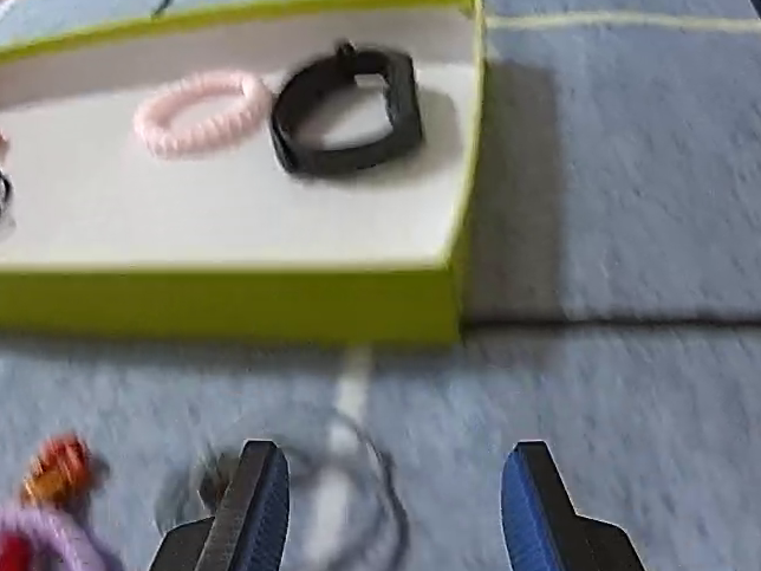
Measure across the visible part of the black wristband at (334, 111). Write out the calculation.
True span ≈ 5.2 cm
Edge pixels: (271, 122), (417, 97)
Apparent span = sqrt((417 - 271)^2 + (122 - 97)^2) = 148 px
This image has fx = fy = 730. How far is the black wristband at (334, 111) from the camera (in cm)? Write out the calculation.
Distance = focal length * true span / apparent span = 730 * 5.2 / 148 = 25.6 cm
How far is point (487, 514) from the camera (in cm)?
15.7
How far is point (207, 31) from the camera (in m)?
0.291
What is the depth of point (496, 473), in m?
0.163
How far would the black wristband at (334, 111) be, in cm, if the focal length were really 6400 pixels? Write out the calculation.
Distance = focal length * true span / apparent span = 6400 * 5.2 / 148 = 224.9 cm
